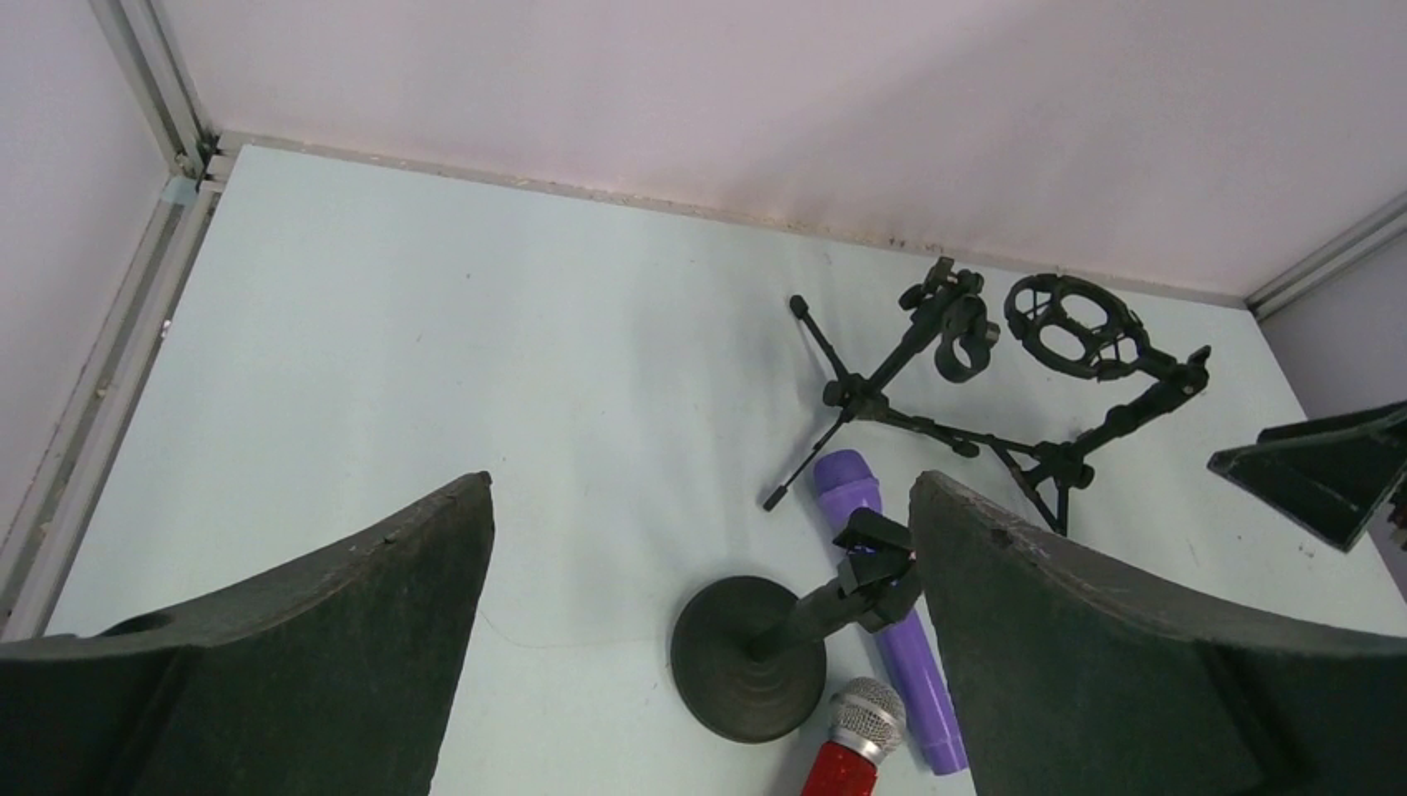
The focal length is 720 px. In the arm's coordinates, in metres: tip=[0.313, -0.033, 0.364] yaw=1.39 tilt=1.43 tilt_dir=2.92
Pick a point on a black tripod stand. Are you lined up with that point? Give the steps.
Black tripod stand: pixel (944, 302)
Where the gripper would land, going straight down: (561, 724)
Offset right in the image: about 0.207 m
Offset up in the image: about 0.236 m
Image right, in the arm's axes = (cos(yaw), sin(yaw)) = (cos(1.39), sin(1.39)) = (0.180, 0.984)
Image up, in the arm's axes = (-sin(yaw), cos(yaw)) = (-0.984, 0.180)
Move = offset right * image right + offset up * image up = 0.207 * (0.180, 0.984) + 0.236 * (-0.984, 0.180) = (-0.195, 0.246) m
Goal = tip + move = (0.313, -0.033) + (-0.195, 0.246) = (0.118, 0.213) m
Length of the move = sqrt((-0.195)^2 + 0.246^2) = 0.314 m
Lined up (within 0.02 m)? 0.314 >= 0.02, so no
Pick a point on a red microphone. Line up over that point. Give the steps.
Red microphone: pixel (866, 705)
Where the gripper would land, going straight down: (561, 724)
Offset right in the image: about 0.188 m
Offset up in the image: about 0.011 m
Image right, in the arm's axes = (cos(yaw), sin(yaw)) = (cos(1.39), sin(1.39)) = (0.180, 0.984)
Image up, in the arm's axes = (-sin(yaw), cos(yaw)) = (-0.984, 0.180)
Move = offset right * image right + offset up * image up = 0.188 * (0.180, 0.984) + 0.011 * (-0.984, 0.180) = (0.023, 0.187) m
Goal = tip + move = (0.313, -0.033) + (0.023, 0.187) = (0.336, 0.154) m
Length of the move = sqrt(0.023^2 + 0.187^2) = 0.188 m
Lined up to begin with (within 0.02 m)? 0.188 >= 0.02, so no
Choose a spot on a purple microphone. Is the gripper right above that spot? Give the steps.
Purple microphone: pixel (847, 485)
Where the gripper would land, going straight down: (561, 724)
Offset right in the image: about 0.190 m
Offset up in the image: about 0.166 m
Image right, in the arm's axes = (cos(yaw), sin(yaw)) = (cos(1.39), sin(1.39)) = (0.180, 0.984)
Image up, in the arm's axes = (-sin(yaw), cos(yaw)) = (-0.984, 0.180)
Move = offset right * image right + offset up * image up = 0.190 * (0.180, 0.984) + 0.166 * (-0.984, 0.180) = (-0.129, 0.217) m
Goal = tip + move = (0.313, -0.033) + (-0.129, 0.217) = (0.184, 0.184) m
Length of the move = sqrt((-0.129)^2 + 0.217^2) = 0.252 m
Lined up (within 0.02 m)? 0.252 >= 0.02, so no
